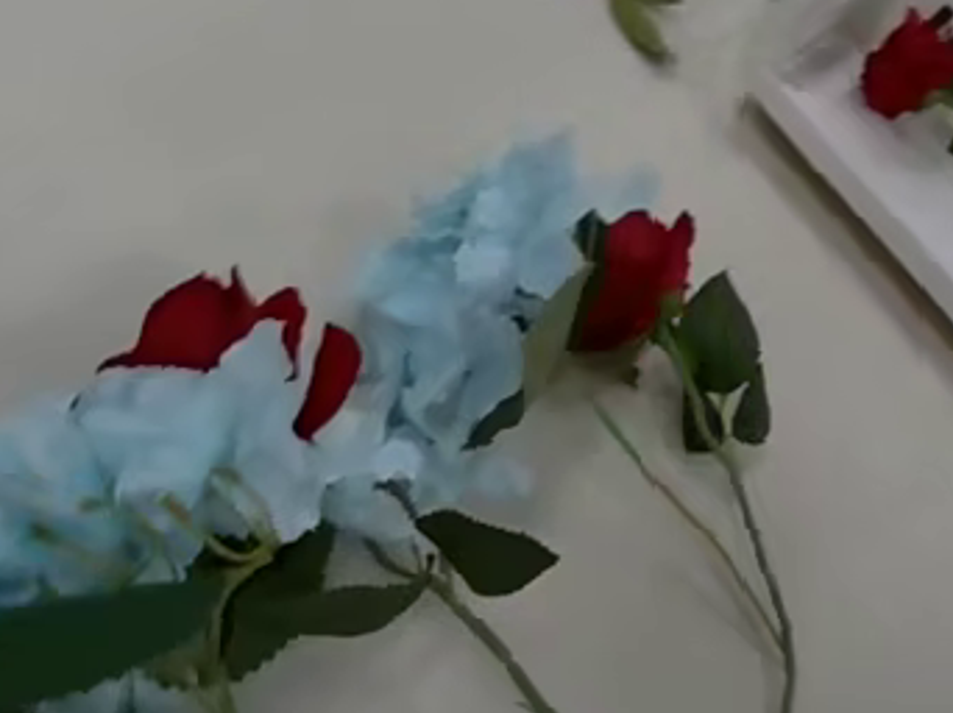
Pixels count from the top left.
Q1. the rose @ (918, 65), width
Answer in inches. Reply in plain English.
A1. It measures about 3.1 in.

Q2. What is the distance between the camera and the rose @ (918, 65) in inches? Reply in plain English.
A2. That's 33.1 in.

